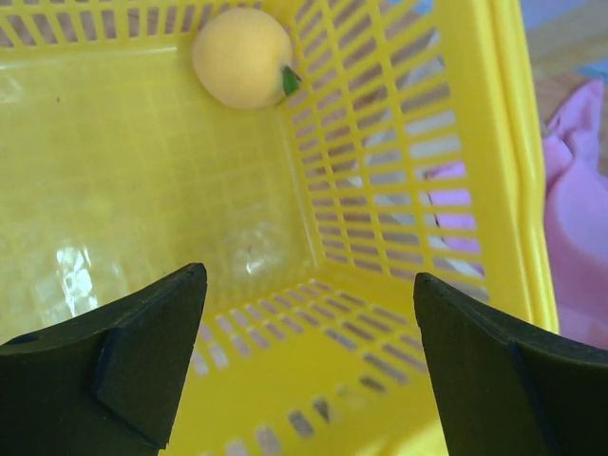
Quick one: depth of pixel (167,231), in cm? about 34.1 centimeters
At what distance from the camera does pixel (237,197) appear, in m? about 0.366 meters
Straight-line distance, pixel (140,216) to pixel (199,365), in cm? about 14.8 centimeters
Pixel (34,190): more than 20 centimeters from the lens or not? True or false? true
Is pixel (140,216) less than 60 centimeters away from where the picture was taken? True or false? true
